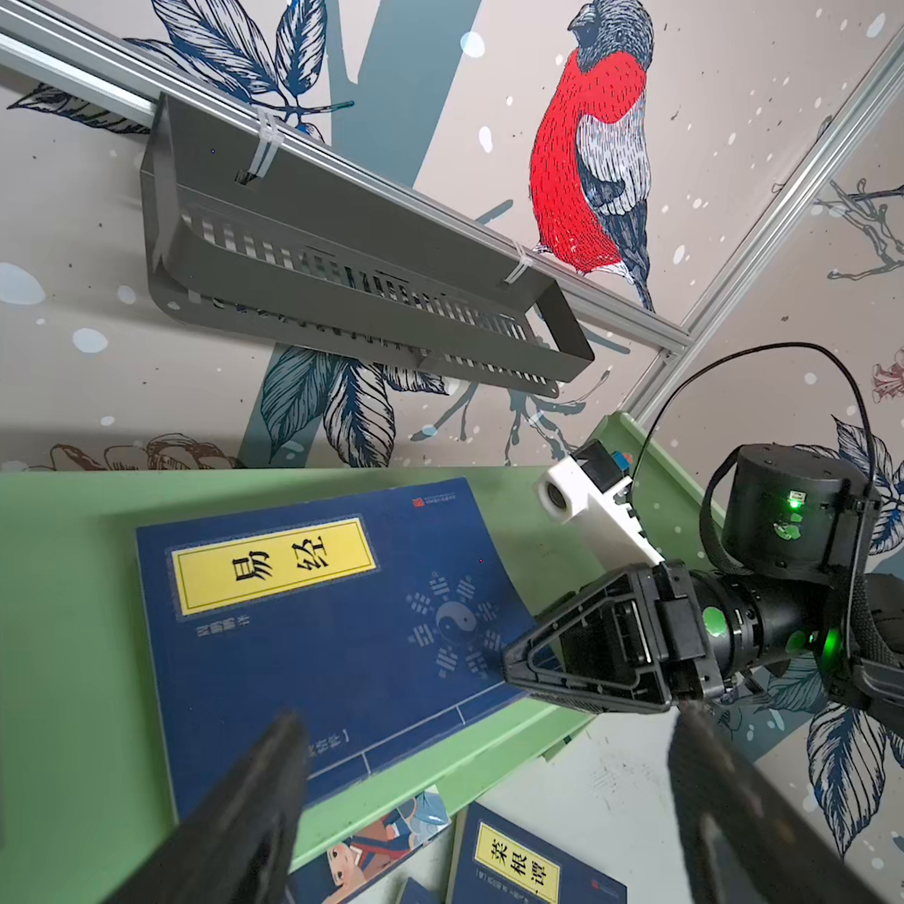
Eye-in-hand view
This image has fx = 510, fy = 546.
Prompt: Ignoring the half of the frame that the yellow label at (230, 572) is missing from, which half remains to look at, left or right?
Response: left

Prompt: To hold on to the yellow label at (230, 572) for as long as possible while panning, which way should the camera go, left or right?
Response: left

